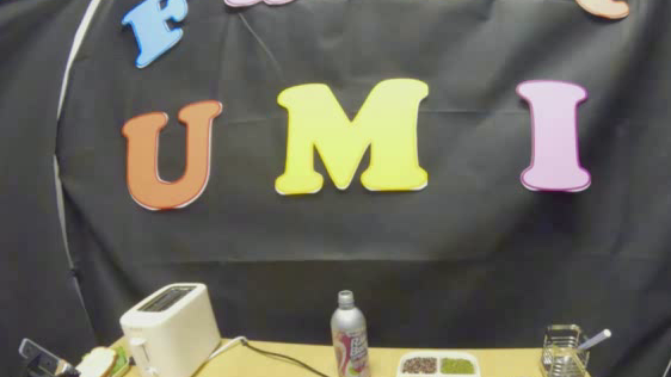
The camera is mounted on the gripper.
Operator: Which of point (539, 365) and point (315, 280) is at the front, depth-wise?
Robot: Point (539, 365)
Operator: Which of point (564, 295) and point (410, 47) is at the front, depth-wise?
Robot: Point (564, 295)
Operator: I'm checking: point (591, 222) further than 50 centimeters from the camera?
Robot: Yes
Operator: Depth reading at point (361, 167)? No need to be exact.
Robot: 88 centimeters
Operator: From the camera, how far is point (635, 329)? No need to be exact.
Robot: 68 centimeters
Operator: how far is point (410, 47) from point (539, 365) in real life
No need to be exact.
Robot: 86 centimeters
